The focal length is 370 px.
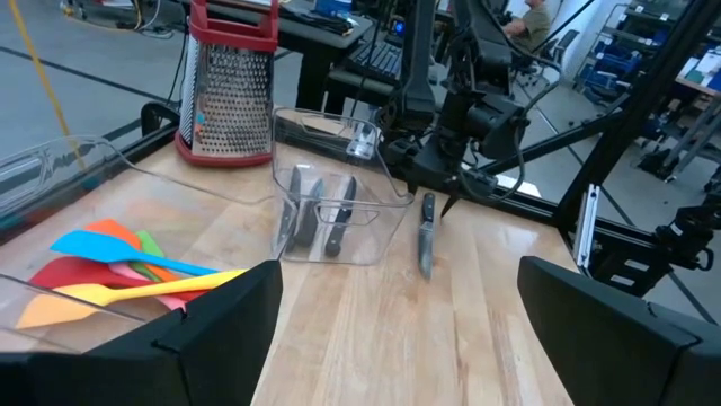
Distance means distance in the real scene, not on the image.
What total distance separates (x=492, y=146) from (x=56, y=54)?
12.429 ft

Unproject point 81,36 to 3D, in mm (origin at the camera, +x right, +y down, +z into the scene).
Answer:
(-2637, -1590, 3377)

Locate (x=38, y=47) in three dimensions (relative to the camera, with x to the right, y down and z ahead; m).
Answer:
(-2.632, -1.287, 2.932)

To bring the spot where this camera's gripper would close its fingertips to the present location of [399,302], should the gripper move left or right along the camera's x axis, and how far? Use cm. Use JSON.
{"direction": "right", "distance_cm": 3.4}

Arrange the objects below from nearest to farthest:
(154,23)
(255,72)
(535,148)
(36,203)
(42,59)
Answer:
(36,203), (255,72), (535,148), (42,59), (154,23)

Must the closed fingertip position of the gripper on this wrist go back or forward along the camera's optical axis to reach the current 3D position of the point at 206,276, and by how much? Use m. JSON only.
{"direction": "forward", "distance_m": 0.241}

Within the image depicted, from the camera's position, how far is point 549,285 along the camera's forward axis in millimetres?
91

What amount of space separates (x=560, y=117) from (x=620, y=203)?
1857 mm

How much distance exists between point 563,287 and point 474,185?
1.584ft

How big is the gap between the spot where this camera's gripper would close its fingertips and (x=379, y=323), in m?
0.32

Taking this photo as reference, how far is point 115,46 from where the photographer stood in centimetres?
338.2

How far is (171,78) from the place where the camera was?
10.181 ft

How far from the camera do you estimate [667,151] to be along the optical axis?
4.15m

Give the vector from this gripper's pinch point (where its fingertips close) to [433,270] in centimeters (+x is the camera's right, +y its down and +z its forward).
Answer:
(8.8, 7.0, 40.2)

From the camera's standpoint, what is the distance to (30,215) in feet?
1.29

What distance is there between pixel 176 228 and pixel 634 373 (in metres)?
0.48

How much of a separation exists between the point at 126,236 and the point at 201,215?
95 mm

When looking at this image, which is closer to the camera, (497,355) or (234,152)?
(497,355)

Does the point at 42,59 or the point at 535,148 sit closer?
the point at 535,148

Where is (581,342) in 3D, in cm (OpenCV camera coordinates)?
(4.8, 3.0, 8.0)

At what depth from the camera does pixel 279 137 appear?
70.7 cm

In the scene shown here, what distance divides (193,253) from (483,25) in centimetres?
47.9

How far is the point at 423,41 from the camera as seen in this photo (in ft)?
2.05

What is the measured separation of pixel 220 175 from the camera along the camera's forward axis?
0.56 metres

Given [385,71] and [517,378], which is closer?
[517,378]

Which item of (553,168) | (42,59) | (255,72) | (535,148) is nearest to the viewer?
(255,72)

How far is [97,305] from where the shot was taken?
12.83 inches
